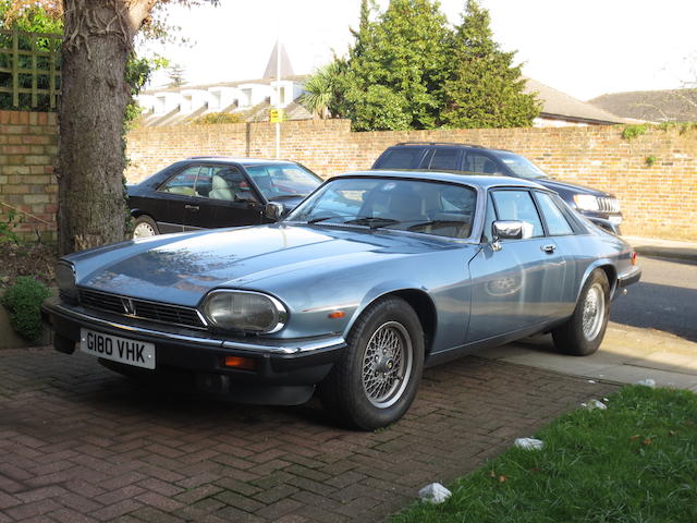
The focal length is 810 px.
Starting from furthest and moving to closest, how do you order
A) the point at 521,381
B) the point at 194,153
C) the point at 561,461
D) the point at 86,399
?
the point at 194,153 > the point at 521,381 > the point at 86,399 > the point at 561,461

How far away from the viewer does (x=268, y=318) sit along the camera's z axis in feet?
12.9

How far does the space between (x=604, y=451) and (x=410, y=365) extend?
3.80 ft

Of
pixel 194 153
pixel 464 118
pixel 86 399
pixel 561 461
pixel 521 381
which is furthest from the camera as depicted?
pixel 464 118

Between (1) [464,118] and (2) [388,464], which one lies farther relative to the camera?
(1) [464,118]

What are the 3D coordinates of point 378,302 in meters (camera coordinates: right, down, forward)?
(0.16, 0.22, 4.37)

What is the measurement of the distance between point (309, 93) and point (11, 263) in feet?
112

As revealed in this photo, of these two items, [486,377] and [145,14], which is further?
[145,14]

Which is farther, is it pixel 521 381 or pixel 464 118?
pixel 464 118

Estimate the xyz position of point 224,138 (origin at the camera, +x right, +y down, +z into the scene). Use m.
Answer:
(-3.92, -3.89, 25.69)

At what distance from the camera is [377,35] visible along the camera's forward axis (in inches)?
1567

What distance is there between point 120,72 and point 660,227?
47.3ft

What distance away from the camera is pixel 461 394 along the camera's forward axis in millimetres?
5305

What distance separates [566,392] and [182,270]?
2.72 meters

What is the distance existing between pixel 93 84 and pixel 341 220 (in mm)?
2689

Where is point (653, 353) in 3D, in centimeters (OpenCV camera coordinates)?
(258, 78, 684)

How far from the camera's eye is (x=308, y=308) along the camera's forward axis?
399cm

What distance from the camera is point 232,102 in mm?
72812

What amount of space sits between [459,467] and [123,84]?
15.4 ft

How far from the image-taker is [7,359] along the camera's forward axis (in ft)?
18.7

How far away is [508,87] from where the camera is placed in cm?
3819

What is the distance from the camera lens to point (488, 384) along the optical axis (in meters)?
5.61

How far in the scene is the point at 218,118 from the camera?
52594mm
